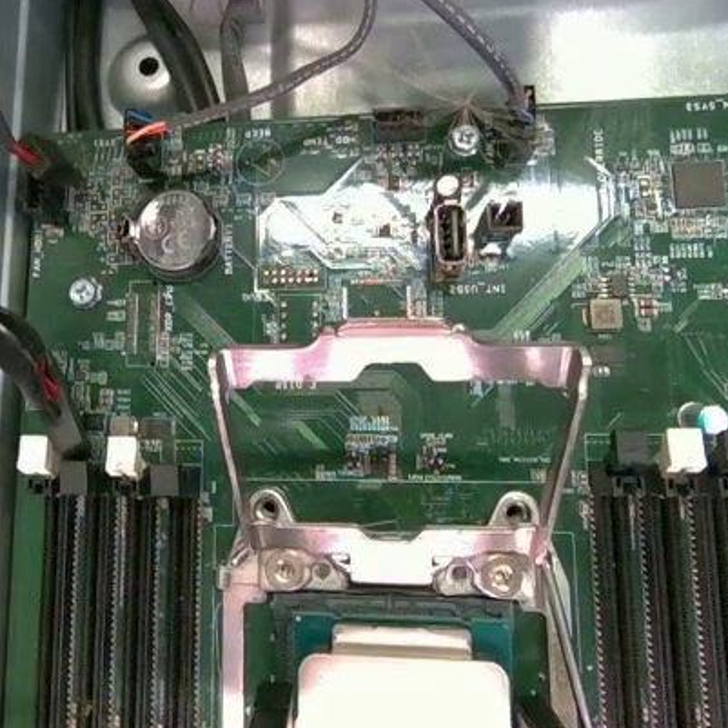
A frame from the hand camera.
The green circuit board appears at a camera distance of 16.3 centimetres.
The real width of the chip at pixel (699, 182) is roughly 1.1 centimetres.
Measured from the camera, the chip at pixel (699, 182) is 16.4 centimetres away.
